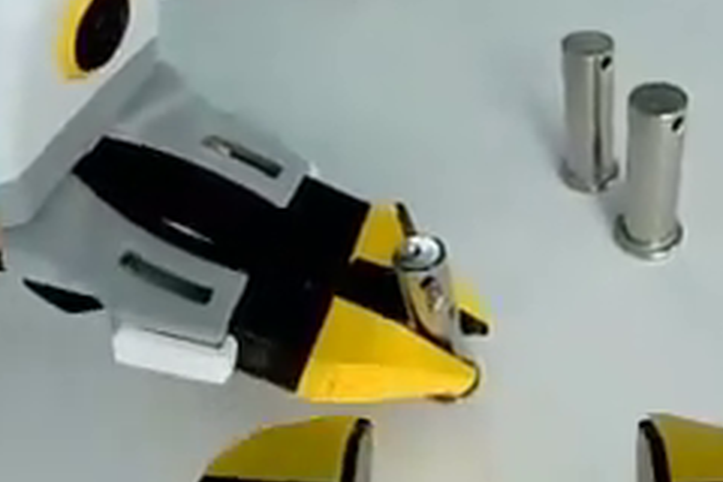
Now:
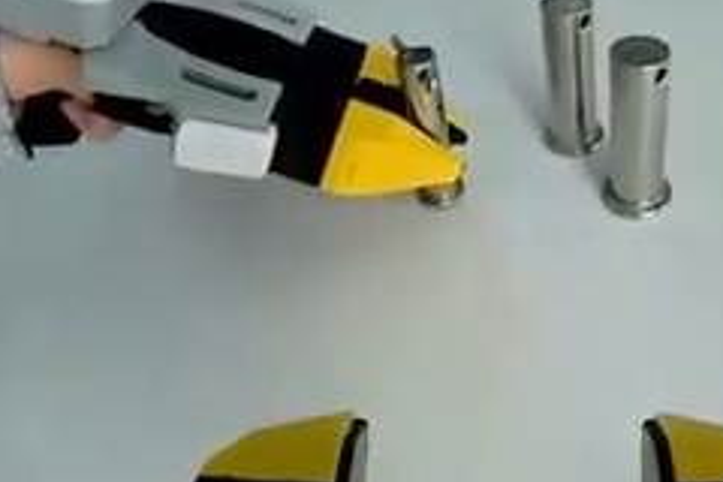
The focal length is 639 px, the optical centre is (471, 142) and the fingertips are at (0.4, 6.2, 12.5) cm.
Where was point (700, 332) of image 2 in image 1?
[702, 372]
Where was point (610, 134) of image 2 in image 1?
[625, 173]
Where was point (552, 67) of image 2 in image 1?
[571, 105]
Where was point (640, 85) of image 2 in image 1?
[656, 133]
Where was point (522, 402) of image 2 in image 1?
[526, 430]
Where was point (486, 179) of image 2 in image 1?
[497, 214]
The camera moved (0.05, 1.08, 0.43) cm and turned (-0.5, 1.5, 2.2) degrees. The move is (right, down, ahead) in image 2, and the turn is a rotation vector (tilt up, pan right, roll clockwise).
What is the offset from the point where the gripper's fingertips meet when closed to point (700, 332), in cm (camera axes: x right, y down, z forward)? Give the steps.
In image 1: (702, 372)
Lens distortion: too large to triangulate
Depth ≈ 18.5 cm
Right of the camera ≈ 7.2 cm
Down from the camera ≈ 6.0 cm
Offset = (right, down, depth) − fingertips = (7.2, 6.0, 18.5) − (0.4, 6.2, 12.5) = (6.8, -0.2, 6.0) cm
Between the fingers? no
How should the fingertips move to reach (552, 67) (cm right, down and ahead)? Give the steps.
In image 1: (571, 105)
Lens distortion: small
Without the rotation = (571, 105) rotated by (0.5, -1.5, -2.2) degrees = (552, 96)
Parallax in y = 96 − 67 = 29 px
Pixels from centre = 96 − 142 = -46 px
Depth = (focal length × move down − pixels from centre × move ahead) / parallax = (639 × 1.08 − (-46) × 0.43) / 29 = (690.12 − (-19.78)) / 29 = 709.9 / 29 = 24.5 cm
Right of the camera = (x − centre x) × depth / focal length = (552 − 471) × 24.5 / 639 = 3.1 cm
Down from the camera = (y − centre y) × depth / focal length = (67 − 142) × 24.5 / 639 = -2.9 cm
Offset = (right, down, depth) − fingertips = (3.1, -2.9, 24.5) − (0.4, 6.2, 12.5) = (2.7, -9.1, 12.0) cm
Between the fingers? no
